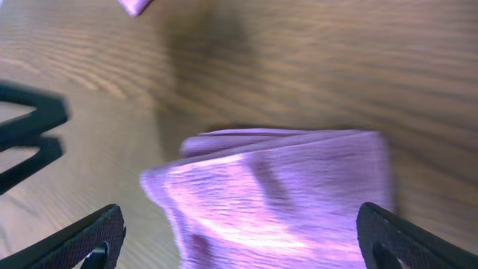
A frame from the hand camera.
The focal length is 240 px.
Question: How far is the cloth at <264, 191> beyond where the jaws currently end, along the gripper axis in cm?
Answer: 6.4 centimetres

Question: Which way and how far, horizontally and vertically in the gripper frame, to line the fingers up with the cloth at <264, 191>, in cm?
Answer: right 1.9 centimetres, down 3.5 centimetres

